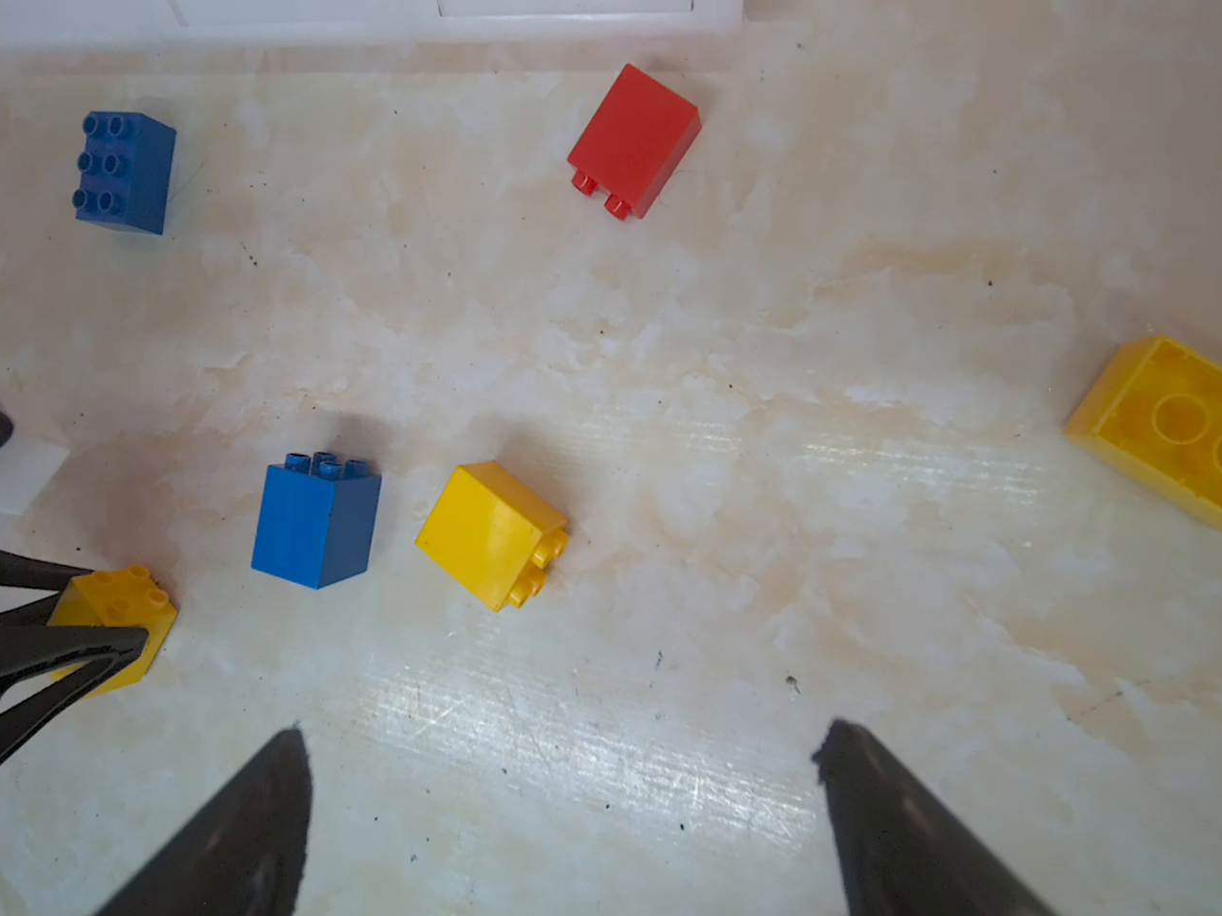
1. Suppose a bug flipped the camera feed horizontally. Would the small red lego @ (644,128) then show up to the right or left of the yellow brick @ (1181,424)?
Right.
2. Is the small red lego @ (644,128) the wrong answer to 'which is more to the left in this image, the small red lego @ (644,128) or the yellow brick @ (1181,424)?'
No.
